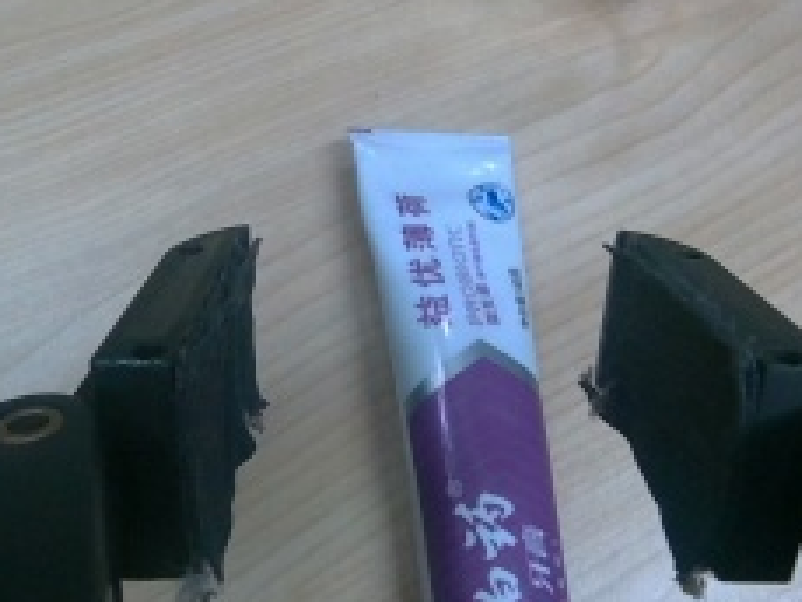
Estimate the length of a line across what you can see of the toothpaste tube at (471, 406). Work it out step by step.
Actual span: about 3.1 cm
Opposite edges: (405, 415), (537, 398)
Apparent span = sqrt((537 - 405)^2 + (415 - 398)^2) = 133 px
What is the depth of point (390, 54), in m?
0.225
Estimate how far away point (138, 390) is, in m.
0.074
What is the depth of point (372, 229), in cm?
18.9
